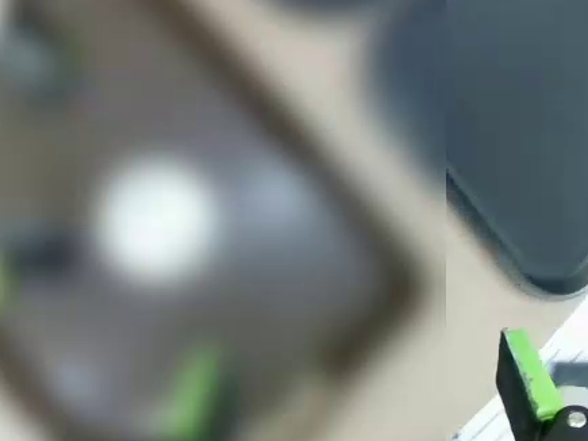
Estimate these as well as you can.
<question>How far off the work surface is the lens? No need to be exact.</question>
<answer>about 332 mm</answer>
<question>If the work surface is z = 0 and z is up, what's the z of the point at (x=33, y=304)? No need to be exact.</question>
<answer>about 0 mm</answer>
